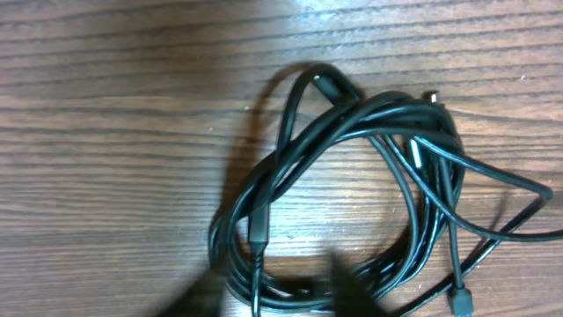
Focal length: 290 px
Operator: What's the depth of point (430, 84) in this frame?
Robot: 0.136 m
Operator: Tell me the distance between point (430, 84) and point (129, 184).
Robot: 0.156 m
Operator: Now find how far point (102, 262) is from point (242, 162).
Robot: 0.103 m
Operator: What's the z-distance of point (102, 262) from the camera?
Robot: 0.163 m
